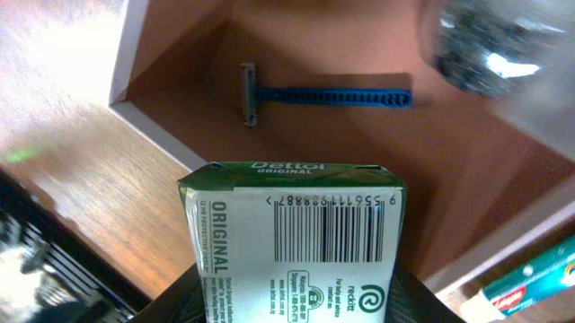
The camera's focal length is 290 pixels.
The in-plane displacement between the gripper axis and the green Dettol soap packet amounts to 2 mm to the right and 30 mm up.
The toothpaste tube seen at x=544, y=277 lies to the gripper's right.
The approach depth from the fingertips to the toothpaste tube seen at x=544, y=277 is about 69 mm.
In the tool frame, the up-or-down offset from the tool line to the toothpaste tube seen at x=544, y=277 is 76 mm down.
